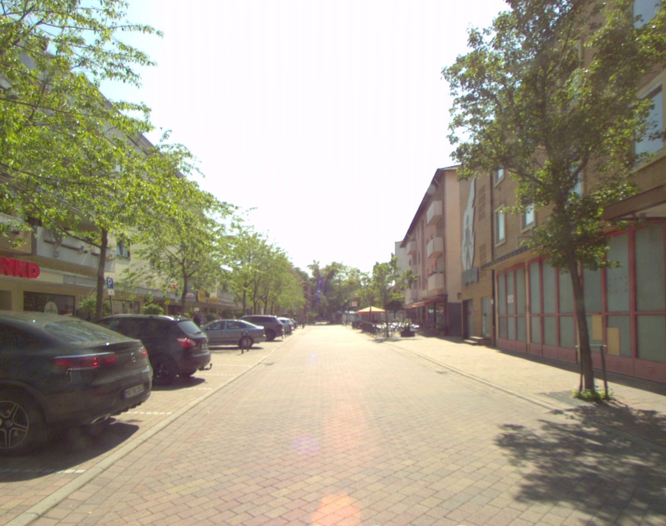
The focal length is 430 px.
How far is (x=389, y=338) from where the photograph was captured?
3048 centimetres

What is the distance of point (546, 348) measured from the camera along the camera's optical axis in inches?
564

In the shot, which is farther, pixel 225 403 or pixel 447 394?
pixel 447 394

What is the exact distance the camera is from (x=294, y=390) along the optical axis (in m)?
9.40

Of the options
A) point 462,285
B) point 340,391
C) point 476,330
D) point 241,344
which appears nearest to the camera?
point 340,391

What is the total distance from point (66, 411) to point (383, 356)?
13974mm

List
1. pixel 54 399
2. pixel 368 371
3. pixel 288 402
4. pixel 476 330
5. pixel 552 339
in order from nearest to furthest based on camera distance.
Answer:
pixel 54 399
pixel 288 402
pixel 368 371
pixel 552 339
pixel 476 330

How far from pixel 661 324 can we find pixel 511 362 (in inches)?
225

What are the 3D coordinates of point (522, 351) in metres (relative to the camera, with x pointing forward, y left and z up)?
(16.35, -7.28, -3.46)

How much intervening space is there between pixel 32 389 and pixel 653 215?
8.17m

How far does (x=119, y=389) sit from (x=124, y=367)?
31 centimetres

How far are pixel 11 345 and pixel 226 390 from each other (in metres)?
5.47

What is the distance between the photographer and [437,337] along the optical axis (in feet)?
101

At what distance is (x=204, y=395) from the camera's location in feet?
28.6

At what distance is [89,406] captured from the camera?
14.6ft

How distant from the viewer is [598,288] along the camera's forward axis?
1127 cm

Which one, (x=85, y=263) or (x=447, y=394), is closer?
(x=447, y=394)

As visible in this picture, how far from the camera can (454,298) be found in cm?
3194

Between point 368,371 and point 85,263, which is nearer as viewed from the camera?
point 368,371

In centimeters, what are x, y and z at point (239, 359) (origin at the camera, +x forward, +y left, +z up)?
(1636, 368, -385)

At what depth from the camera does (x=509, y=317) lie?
1799cm

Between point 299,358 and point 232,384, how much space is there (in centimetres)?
638

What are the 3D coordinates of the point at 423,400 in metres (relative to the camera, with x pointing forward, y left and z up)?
(8.28, -1.79, -2.75)
